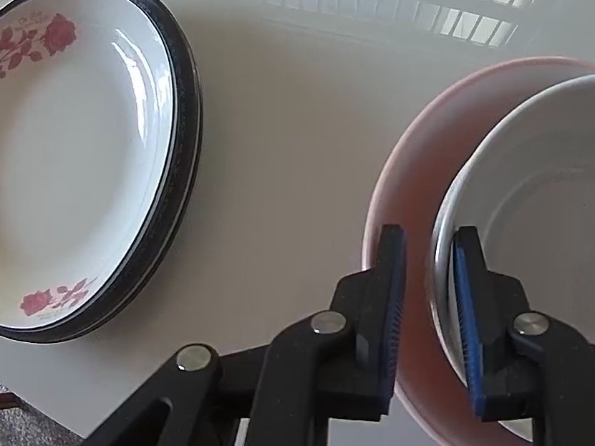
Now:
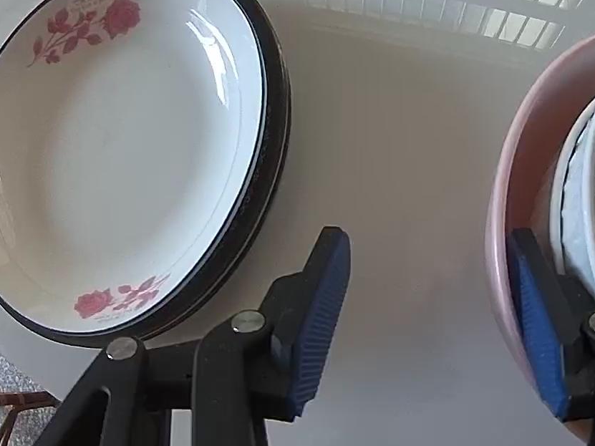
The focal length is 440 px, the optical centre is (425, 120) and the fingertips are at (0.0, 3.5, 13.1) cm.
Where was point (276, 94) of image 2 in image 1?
[189, 112]
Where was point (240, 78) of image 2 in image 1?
[158, 96]
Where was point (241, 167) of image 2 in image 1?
[155, 180]
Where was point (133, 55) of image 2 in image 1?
[69, 72]
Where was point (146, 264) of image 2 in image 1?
[79, 267]
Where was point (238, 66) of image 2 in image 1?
[156, 85]
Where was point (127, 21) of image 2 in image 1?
[64, 39]
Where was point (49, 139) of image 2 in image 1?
out of view
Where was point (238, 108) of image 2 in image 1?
[155, 125]
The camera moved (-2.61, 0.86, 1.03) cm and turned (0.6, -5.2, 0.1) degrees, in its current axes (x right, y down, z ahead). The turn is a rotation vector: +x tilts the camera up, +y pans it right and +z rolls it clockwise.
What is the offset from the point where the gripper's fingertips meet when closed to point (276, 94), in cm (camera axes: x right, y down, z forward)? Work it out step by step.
In image 1: (189, 112)
Lens distortion: too large to triangulate
Depth by eye ≈ 16.2 cm
Right of the camera ≈ -5.7 cm
Down from the camera ≈ -1.0 cm
From the fingertips = (right, down, depth) − fingertips = (-5.7, -1.0, 16.2) − (0.0, 3.5, 13.1) = (-5.7, -4.5, 3.1) cm
Would the fingertips close on that exact spot? no
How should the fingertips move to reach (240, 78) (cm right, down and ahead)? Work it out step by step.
In image 1: (158, 96)
Lens distortion: too large to triangulate
Depth by eye ≈ 16.2 cm
Right of the camera ≈ -7.3 cm
Down from the camera ≈ -1.7 cm
From the fingertips = (right, down, depth) − fingertips = (-7.3, -1.7, 16.2) − (0.0, 3.5, 13.1) = (-7.3, -5.2, 3.1) cm
Would the fingertips close on that exact spot? no
